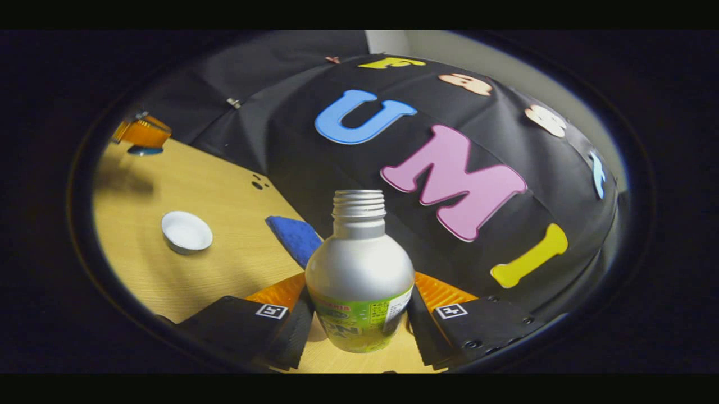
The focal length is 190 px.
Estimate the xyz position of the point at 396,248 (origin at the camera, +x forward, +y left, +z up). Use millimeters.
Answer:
(104, -24, -19)

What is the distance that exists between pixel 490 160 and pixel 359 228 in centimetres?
54.9

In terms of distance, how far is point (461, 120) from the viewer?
45.5 centimetres

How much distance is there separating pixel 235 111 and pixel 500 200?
1.112 meters

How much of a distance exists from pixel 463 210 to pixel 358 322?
1.561 ft

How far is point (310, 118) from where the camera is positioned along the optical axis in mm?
624

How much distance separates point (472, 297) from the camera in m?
0.086

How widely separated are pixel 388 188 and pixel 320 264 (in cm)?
48.9

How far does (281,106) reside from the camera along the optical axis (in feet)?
1.969

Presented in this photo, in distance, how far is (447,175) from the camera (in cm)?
47.4

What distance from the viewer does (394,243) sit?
0.106 meters

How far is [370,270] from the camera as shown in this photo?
0.089 meters

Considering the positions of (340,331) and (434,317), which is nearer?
(434,317)

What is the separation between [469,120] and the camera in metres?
0.442

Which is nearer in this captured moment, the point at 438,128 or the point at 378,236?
the point at 378,236

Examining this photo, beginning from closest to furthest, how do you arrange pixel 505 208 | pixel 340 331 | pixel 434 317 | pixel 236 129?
pixel 434 317, pixel 340 331, pixel 505 208, pixel 236 129

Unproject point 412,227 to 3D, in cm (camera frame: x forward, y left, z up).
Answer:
(52.0, -16.8, -2.5)

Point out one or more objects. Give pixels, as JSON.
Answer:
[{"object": "pale teacup", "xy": [186, 232]}, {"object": "silver water bottle", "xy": [359, 264]}]
